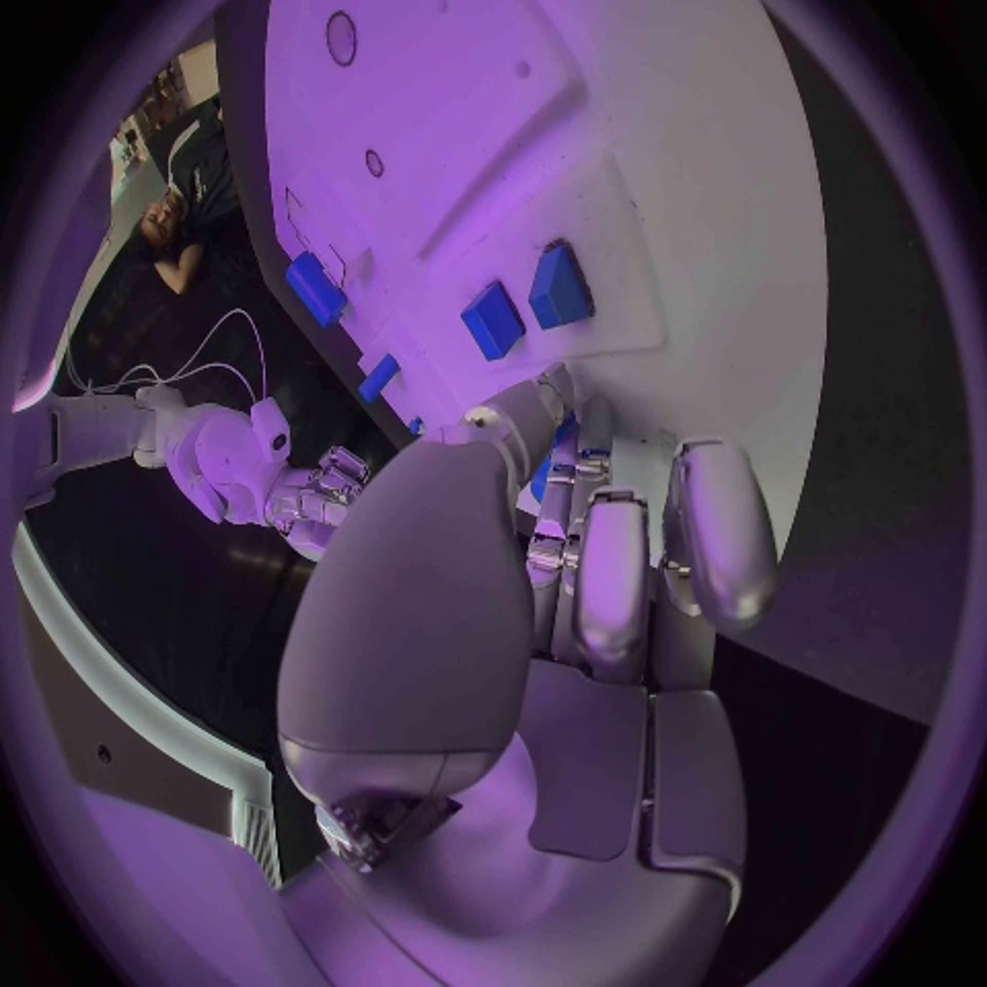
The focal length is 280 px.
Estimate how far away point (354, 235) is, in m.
0.142
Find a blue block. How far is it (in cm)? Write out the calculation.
Pixel: (494, 323)
Endpoints: (478, 297), (509, 346)
Span in the image = sqrt((509 - 478)^2 + (346 - 297)^2) = 58 px
Real span ≈ 2.1 cm
Depth = focal length * real span / span in the image = 280 * 2.1 / 58 = 10.1 cm
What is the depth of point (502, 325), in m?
0.111
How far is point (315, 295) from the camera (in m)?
0.201
